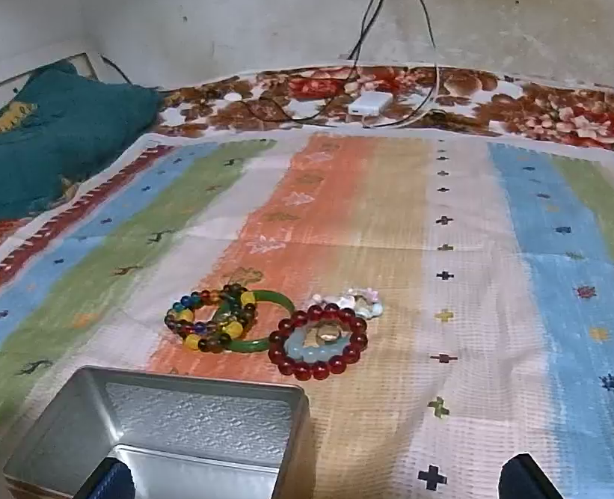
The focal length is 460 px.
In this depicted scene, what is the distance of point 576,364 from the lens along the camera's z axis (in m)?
0.299

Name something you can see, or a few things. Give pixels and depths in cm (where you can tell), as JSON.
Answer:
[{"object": "dark red bead bracelet", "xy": [318, 340]}, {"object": "green bangle", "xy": [270, 322]}, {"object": "striped cloth", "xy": [588, 299], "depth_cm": 37.0}, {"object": "multicoloured bead bracelet", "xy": [210, 318]}]

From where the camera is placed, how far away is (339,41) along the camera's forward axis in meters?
1.116

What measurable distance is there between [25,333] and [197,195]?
1.079 ft

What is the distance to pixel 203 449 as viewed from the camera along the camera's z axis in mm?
253

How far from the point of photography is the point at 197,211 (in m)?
0.609

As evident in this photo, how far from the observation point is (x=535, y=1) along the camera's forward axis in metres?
0.913

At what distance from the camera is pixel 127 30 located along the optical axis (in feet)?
4.049

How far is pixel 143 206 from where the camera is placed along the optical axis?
658mm

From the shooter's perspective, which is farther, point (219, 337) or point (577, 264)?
point (577, 264)

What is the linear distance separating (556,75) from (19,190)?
120.5 cm

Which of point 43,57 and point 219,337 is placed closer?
point 219,337

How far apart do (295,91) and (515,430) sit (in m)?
1.007

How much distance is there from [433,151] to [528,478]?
71.5 centimetres

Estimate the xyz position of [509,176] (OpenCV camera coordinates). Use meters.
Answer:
(0.299, -0.120, 0.639)

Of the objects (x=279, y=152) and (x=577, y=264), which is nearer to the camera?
(x=577, y=264)

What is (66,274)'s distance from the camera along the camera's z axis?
498 millimetres

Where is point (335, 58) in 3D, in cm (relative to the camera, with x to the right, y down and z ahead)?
(6.9, -50.8, 114.3)
